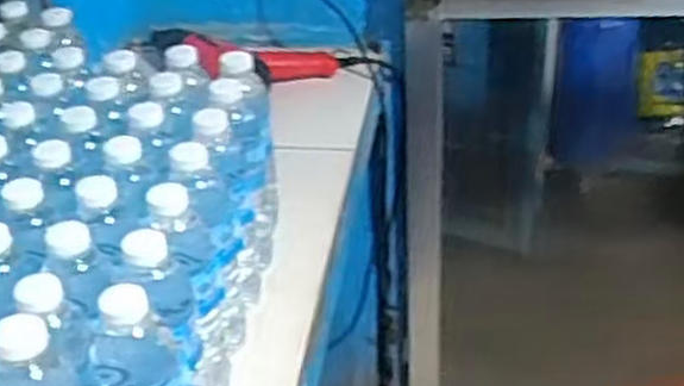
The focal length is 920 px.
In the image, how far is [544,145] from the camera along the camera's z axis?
2319mm

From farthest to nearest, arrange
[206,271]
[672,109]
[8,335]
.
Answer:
[672,109], [206,271], [8,335]

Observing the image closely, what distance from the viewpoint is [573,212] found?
2363 mm

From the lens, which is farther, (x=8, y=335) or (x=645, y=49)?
(x=645, y=49)

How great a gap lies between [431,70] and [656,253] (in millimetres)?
746

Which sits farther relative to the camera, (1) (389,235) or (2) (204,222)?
(1) (389,235)

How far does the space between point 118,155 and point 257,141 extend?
17.0cm

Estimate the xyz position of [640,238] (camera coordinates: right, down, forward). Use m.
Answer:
(0.738, 0.113, 2.375)

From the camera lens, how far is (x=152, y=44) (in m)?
1.380

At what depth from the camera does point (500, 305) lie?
7.410 ft

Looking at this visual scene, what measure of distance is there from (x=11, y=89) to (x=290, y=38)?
1.927 feet

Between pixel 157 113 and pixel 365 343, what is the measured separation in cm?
97.9

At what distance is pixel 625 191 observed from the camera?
2.383 m

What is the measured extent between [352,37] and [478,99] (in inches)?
35.20

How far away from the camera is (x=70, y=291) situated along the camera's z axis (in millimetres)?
651

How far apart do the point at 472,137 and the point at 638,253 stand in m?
0.520

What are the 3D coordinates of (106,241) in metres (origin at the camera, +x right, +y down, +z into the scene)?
(-0.195, 0.040, 0.744)

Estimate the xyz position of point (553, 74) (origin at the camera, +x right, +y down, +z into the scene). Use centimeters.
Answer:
(51.1, -29.0, 229.3)

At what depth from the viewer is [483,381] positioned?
2.188 m

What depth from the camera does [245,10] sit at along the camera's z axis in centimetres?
135.5

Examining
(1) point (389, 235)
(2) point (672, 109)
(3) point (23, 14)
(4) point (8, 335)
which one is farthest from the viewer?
(2) point (672, 109)

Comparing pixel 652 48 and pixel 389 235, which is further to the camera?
pixel 652 48

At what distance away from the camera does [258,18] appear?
136.8 centimetres
